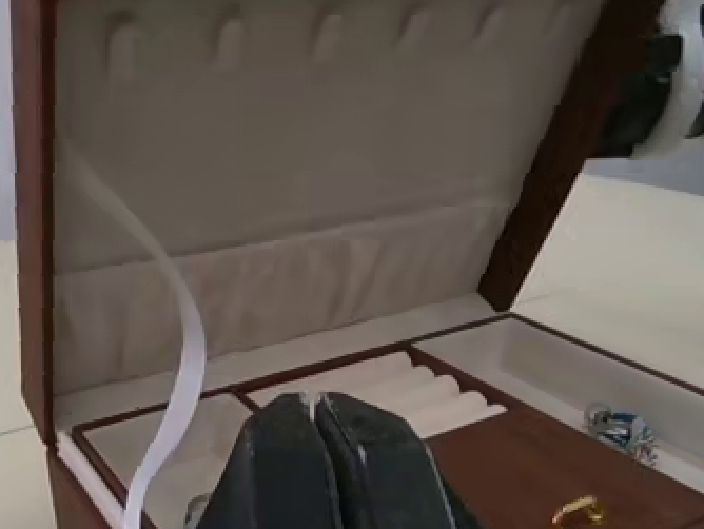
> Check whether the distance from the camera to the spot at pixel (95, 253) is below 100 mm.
no
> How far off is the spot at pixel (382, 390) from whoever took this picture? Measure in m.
0.323 m
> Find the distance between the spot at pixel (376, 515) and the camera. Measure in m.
0.069 m
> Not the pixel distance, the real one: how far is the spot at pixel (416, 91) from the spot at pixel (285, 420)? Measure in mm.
238 mm
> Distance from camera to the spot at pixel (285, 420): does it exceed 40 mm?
yes
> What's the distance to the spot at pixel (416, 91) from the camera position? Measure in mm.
307 mm
